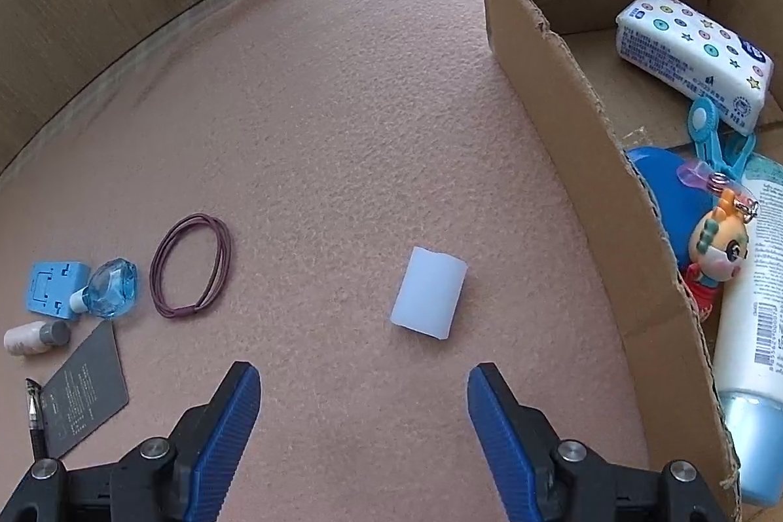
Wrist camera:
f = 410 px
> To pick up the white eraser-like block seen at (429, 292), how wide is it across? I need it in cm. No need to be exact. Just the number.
2
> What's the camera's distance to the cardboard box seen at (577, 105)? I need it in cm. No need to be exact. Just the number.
10
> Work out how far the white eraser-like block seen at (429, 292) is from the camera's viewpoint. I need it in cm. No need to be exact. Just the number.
14
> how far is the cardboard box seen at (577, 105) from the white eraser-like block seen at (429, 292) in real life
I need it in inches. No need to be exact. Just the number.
3
